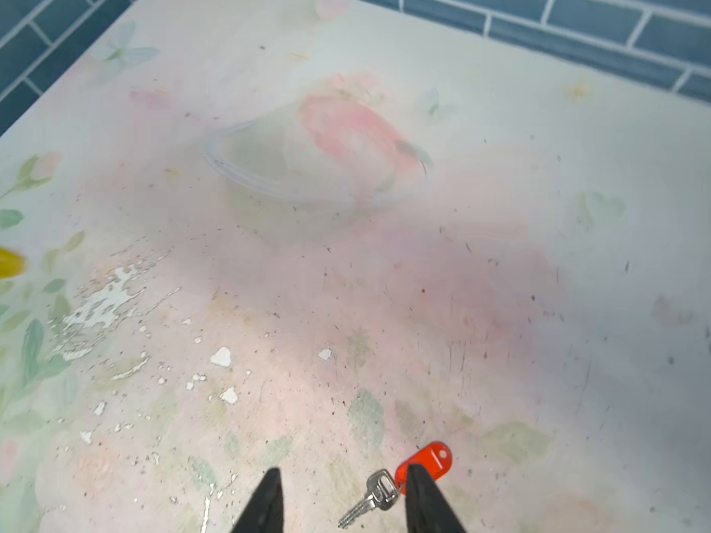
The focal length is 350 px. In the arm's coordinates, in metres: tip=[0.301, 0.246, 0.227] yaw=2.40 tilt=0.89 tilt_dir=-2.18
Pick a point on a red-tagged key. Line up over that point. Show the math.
Red-tagged key: pixel (432, 455)
Going straight down, the gripper lands at: (377, 460)
Gap right in the image: about 0.045 m
Gap up in the image: about 0.003 m
Image right, in the arm's axes = (cos(yaw), sin(yaw)) = (cos(2.40), sin(2.40)) = (-0.737, 0.675)
Image up, in the arm's axes = (-sin(yaw), cos(yaw)) = (-0.675, -0.737)
Move = gap right * image right + gap up * image up = 0.045 * (-0.737, 0.675) + 0.003 * (-0.675, -0.737) = (-0.035, 0.028) m
Goal = tip + move = (0.301, 0.246) + (-0.035, 0.028) = (0.266, 0.274) m
Distance to move = sqrt((-0.035)^2 + 0.028^2) = 0.045 m
Lined up before the move (within 0.02 m)? 0.045 >= 0.02, so no
